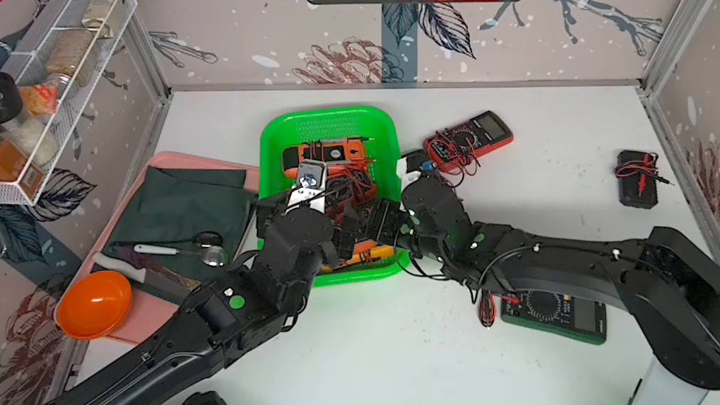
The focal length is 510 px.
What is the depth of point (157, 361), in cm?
48.2
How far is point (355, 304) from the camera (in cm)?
89.3
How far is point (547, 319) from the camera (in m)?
0.85
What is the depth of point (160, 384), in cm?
47.1
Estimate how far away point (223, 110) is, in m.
1.19
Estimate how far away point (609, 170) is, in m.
1.07
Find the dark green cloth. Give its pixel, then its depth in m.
(165, 201), 1.018 m
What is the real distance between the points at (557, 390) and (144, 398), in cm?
63.4
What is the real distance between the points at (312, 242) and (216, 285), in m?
0.11
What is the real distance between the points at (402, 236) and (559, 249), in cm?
24.6
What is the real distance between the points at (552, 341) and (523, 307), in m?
0.07
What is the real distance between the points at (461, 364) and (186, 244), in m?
0.54
